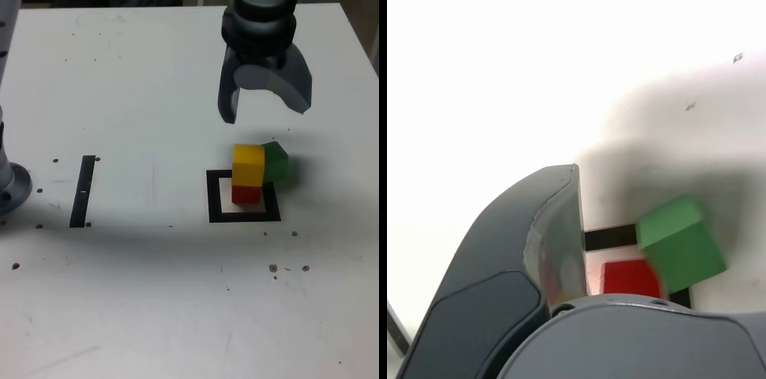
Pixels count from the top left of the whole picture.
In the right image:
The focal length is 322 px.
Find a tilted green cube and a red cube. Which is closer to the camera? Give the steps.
Tilted green cube: pixel (681, 244), depth: about 18.9 cm
Red cube: pixel (628, 277), depth: about 23.1 cm
Depths: 18.9 < 23.1
Closer to the camera: tilted green cube
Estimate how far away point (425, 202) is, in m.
0.243
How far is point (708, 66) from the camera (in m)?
0.184
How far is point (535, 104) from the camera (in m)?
0.204
